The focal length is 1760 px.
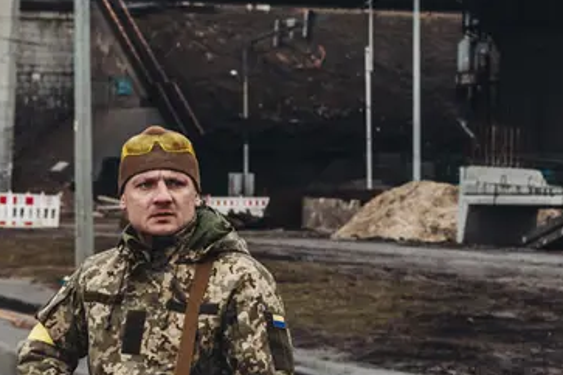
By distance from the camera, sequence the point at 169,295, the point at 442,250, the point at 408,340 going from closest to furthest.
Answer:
the point at 169,295, the point at 408,340, the point at 442,250

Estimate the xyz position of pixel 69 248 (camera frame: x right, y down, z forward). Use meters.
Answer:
(-3.73, 1.07, 30.71)

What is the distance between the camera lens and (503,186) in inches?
1382

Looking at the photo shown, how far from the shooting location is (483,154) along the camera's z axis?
59.9 m

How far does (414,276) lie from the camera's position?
927 inches

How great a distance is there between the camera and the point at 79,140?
2425 centimetres

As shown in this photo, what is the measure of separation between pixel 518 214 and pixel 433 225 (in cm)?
350

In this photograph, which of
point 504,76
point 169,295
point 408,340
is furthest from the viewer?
point 504,76

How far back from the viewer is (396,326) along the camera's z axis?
17.3 m

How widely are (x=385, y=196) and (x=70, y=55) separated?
39.3 metres

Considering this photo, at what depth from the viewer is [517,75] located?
68.0 m

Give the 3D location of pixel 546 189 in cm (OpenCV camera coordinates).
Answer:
(524, 5, 3489)

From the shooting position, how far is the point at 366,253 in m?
30.5

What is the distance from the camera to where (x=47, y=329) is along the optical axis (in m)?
4.68

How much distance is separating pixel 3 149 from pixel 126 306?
39.9 metres

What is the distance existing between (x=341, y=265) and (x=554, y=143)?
42142 millimetres

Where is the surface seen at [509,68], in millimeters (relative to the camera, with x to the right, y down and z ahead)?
(8822, -4592, 68334)

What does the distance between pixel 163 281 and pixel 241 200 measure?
45886 millimetres

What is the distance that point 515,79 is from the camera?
68086mm

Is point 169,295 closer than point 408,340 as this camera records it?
Yes

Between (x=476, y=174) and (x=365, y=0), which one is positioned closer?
(x=476, y=174)

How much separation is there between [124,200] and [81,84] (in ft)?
68.2

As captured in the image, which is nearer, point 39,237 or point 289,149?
point 39,237
